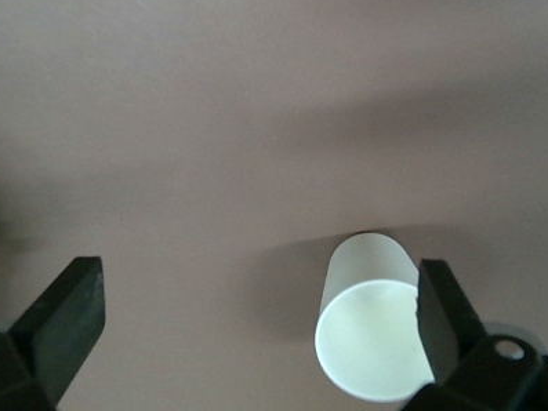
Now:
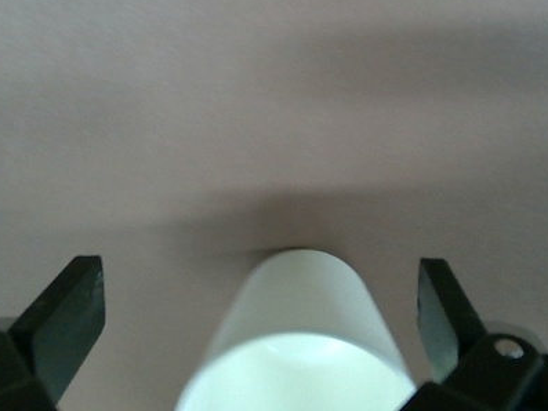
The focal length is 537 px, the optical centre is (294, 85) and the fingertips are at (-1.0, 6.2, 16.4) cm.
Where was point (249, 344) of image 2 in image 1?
[338, 296]
